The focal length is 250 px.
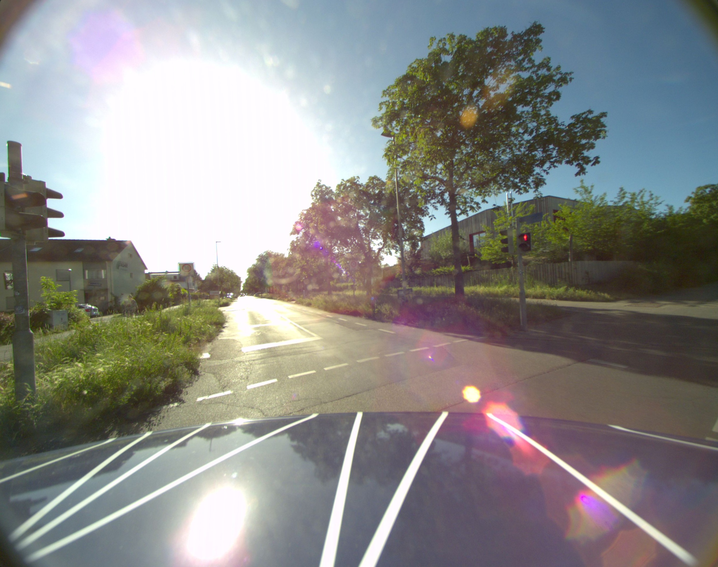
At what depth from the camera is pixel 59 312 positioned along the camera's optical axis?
12.9 m

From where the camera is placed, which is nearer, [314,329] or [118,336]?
[118,336]

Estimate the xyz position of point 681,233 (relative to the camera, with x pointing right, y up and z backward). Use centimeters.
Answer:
(2700, 442, -2121)

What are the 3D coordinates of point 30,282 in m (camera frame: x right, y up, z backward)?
(-35.53, 0.43, -27.13)

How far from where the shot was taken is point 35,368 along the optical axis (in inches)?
186

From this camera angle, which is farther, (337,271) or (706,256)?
(337,271)

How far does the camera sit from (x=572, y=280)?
14873mm

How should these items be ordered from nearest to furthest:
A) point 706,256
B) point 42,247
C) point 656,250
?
1. point 42,247
2. point 656,250
3. point 706,256

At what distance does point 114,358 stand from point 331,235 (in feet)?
53.0

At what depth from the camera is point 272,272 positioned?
5878 centimetres

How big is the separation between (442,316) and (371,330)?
2.59 meters

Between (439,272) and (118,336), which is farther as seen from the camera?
(439,272)

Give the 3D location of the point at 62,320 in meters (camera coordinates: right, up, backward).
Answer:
(-14.55, -1.67, -12.30)

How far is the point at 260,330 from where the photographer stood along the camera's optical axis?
35.3 ft

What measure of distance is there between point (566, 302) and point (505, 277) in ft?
19.0

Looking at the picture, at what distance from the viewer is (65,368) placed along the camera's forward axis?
4.63 m

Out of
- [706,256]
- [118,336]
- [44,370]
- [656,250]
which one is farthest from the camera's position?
[706,256]

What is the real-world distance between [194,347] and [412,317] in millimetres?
7622

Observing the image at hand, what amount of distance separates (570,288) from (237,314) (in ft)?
72.6

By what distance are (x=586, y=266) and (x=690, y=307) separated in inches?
214

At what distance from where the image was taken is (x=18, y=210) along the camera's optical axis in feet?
9.42

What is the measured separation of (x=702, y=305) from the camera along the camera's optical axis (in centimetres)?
1001

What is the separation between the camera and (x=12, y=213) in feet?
9.16
